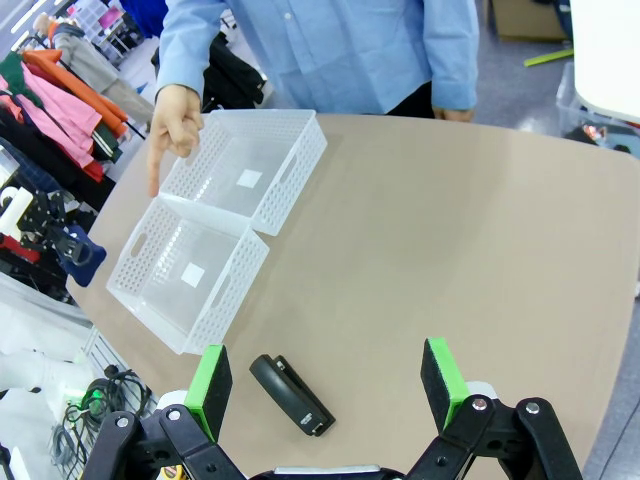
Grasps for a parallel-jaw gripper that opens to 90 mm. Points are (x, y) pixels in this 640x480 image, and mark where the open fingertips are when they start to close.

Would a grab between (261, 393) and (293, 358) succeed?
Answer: Yes

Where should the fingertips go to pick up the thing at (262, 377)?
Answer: [[279, 421], [300, 360]]

